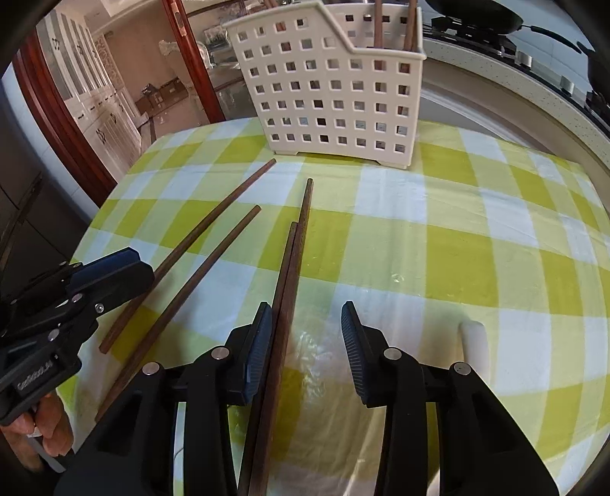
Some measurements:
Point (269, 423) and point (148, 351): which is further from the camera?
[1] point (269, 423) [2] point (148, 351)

[2] point (148, 351)

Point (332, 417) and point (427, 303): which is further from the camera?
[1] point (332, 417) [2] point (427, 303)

[2] point (427, 303)

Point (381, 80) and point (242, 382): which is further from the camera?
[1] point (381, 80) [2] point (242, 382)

[1] point (381, 80)

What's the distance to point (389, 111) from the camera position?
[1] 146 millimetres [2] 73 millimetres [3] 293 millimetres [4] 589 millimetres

[1] 146 millimetres

